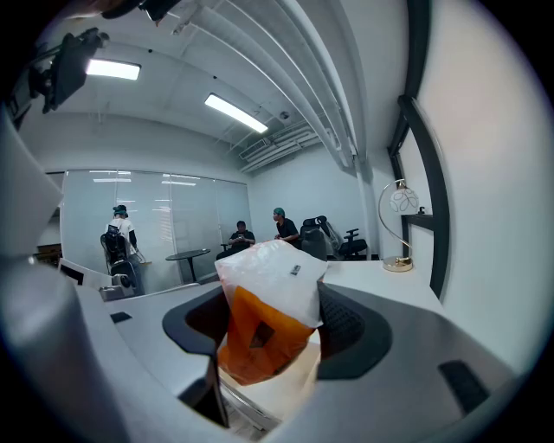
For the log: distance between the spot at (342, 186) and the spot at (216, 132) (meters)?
3.34 m

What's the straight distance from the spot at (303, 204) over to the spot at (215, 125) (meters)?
2.88 m

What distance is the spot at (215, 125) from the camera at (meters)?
2.51 m

